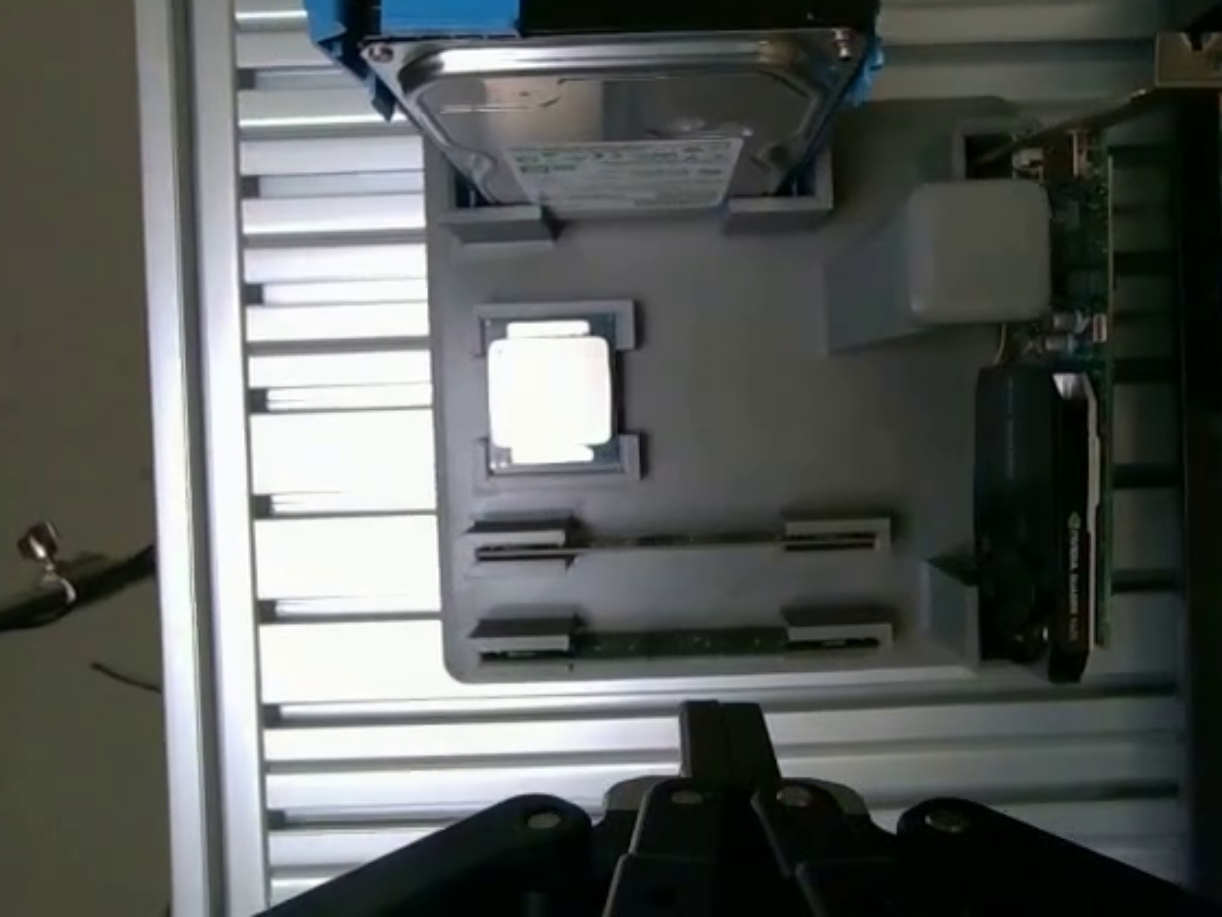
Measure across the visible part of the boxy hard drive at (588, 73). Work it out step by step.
True size ≈ 11.0 cm
Endpoints: (354, 73), (871, 73)
Size in pixels = 871 − 354 = 517 px
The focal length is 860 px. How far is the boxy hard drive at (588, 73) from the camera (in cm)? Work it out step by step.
Distance from the camera = focal length × true size / size in pixels = 860 × 11.0 / 517 = 18.3 cm
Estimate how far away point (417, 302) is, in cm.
32.0
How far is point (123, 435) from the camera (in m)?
1.230
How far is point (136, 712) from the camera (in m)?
1.232
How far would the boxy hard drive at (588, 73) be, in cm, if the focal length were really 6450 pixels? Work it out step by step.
Distance from the camera = focal length × true size / size in pixels = 6450 × 11.0 / 517 = 137.2 cm
